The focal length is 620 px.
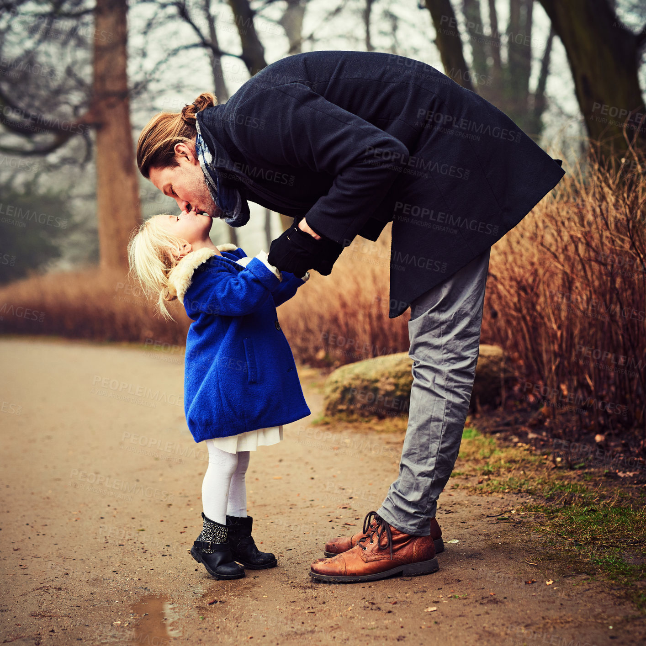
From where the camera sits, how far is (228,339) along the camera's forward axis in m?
2.19

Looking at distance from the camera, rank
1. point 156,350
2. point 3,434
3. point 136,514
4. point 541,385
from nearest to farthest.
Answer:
1. point 136,514
2. point 541,385
3. point 3,434
4. point 156,350

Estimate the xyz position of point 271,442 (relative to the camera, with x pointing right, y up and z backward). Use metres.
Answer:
(-0.19, -0.43, -2.23)

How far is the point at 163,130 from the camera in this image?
2.13 m

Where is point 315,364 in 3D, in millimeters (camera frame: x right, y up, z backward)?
(-88, -481, -7172)

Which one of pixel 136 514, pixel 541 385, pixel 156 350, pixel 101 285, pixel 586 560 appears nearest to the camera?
pixel 586 560

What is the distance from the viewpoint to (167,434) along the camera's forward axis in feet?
16.0

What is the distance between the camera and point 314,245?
1.86 meters

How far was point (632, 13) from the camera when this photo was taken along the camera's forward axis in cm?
1191

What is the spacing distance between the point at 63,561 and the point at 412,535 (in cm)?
152

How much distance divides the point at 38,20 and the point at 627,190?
1047cm

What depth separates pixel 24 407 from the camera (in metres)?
6.04

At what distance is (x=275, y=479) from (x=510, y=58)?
514 inches

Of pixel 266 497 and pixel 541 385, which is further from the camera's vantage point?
pixel 541 385

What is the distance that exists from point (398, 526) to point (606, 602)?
639mm

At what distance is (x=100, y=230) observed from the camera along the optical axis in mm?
13195

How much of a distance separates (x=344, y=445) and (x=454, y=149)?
2688mm

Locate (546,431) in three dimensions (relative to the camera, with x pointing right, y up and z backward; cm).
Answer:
(137, -67, -379)

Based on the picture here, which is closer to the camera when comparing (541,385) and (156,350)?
(541,385)

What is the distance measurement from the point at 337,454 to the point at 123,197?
1056cm

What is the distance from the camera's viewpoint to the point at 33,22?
10562mm

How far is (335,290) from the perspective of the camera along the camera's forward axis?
21.5 ft

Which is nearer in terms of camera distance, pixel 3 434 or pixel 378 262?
pixel 3 434
